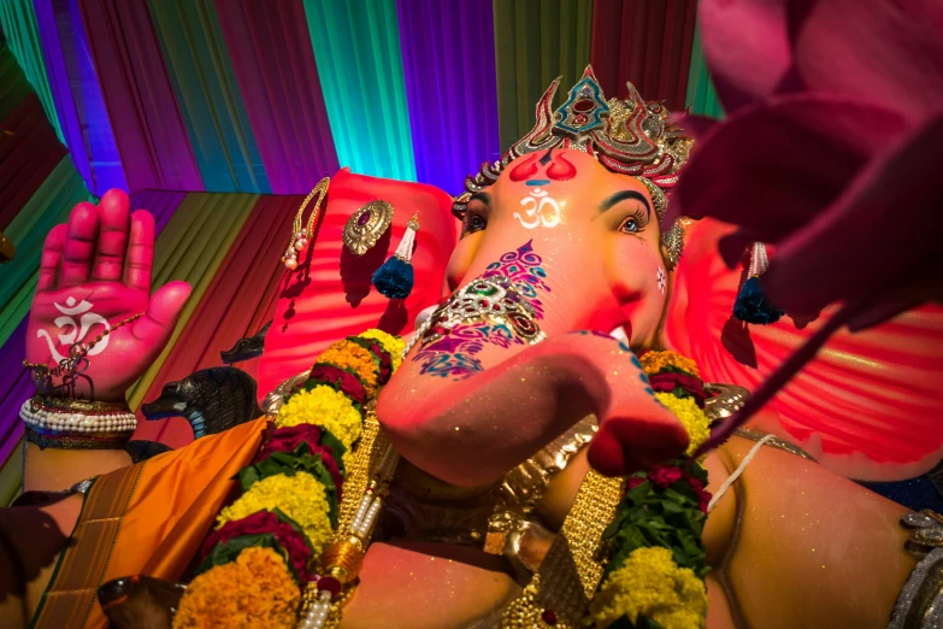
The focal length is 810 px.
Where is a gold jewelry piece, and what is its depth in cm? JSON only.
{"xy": [569, 563], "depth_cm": 120.0}
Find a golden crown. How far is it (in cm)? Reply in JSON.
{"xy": [602, 140], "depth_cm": 156.3}
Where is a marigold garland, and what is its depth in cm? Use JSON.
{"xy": [290, 503], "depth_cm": 117.0}
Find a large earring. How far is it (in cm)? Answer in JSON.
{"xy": [308, 229], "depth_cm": 190.1}
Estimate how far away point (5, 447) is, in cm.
229.1
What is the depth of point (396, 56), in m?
2.602
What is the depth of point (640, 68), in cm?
232.3
